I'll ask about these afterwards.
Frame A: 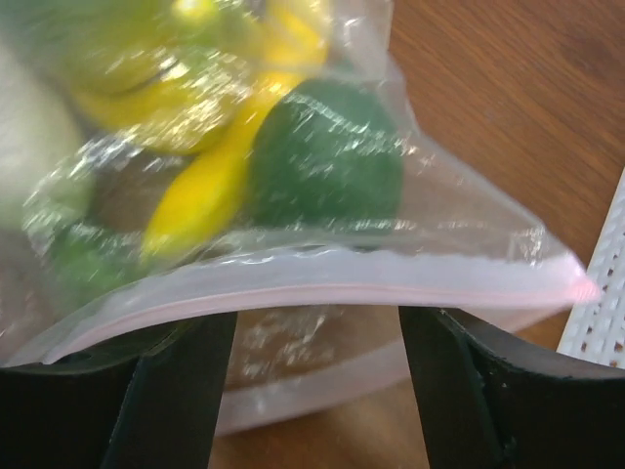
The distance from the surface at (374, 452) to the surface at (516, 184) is 17.4cm.
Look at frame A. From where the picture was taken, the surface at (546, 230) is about 22.9cm away.
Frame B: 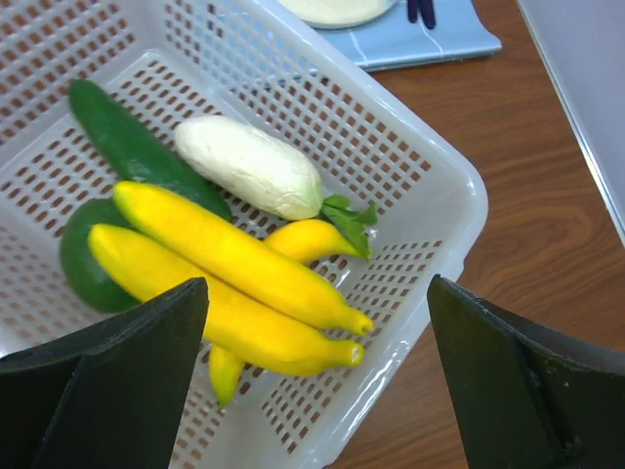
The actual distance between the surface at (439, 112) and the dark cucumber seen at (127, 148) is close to 29.1cm.
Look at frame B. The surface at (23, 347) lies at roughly 19.4cm from the camera.
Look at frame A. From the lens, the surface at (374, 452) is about 19.3cm away.
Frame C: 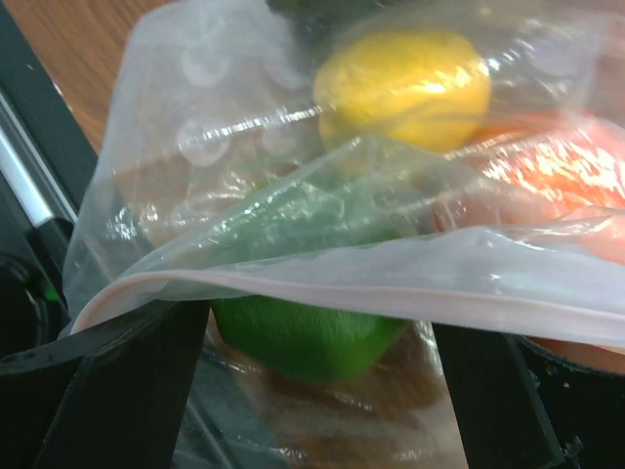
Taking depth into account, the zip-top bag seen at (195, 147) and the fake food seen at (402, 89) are 9.4cm apart.
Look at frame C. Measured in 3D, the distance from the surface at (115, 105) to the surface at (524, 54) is 19.4cm.
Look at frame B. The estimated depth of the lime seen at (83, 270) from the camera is 24.3cm.
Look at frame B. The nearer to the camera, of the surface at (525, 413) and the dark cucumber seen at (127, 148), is the surface at (525, 413).
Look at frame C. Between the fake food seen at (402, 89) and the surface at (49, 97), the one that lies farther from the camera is the surface at (49, 97).
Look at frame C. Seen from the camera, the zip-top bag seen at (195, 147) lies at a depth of 17.5cm.
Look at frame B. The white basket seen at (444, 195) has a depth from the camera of 26.8cm.
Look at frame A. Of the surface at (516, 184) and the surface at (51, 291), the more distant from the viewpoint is the surface at (516, 184).
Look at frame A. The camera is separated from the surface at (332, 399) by 19.5cm.
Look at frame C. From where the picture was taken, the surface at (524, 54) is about 17.4cm away.
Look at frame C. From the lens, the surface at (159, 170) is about 17.5cm away.
